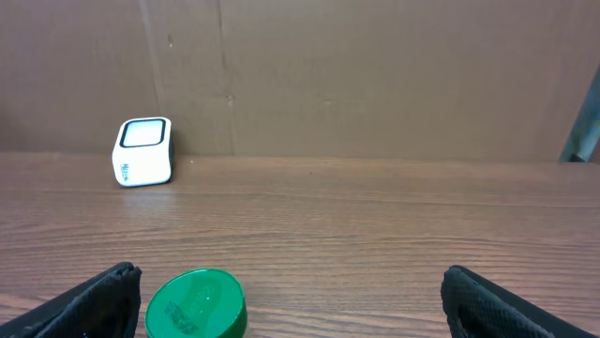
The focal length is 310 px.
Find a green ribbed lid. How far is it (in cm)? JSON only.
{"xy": [197, 306], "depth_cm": 20.6}
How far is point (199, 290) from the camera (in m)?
0.22
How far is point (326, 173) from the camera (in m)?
0.57
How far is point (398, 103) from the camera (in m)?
0.57
